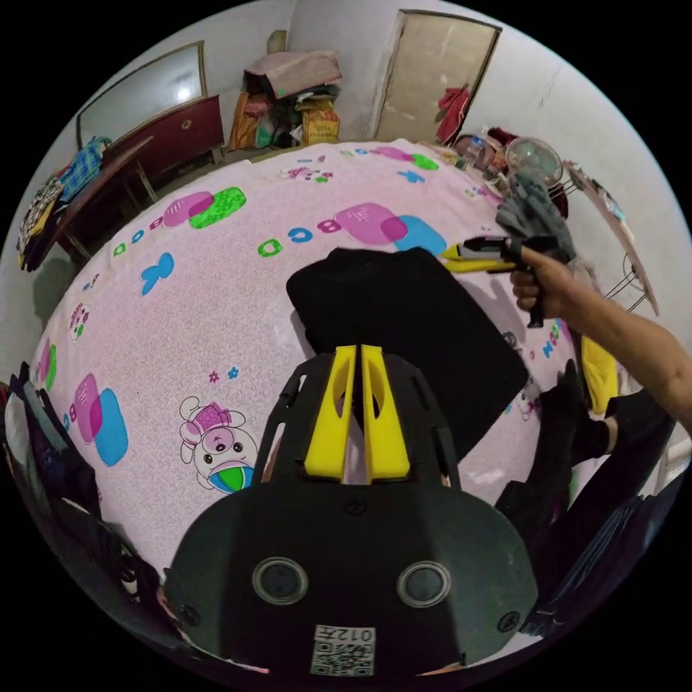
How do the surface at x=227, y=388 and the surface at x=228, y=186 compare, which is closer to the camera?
the surface at x=227, y=388
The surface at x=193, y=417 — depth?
0.245m
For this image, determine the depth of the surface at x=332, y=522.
0.043m
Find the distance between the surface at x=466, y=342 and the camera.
0.262m
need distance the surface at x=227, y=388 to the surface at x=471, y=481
0.434m
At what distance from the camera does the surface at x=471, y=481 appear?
0.274m
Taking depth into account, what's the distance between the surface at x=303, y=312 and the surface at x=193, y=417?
0.234m
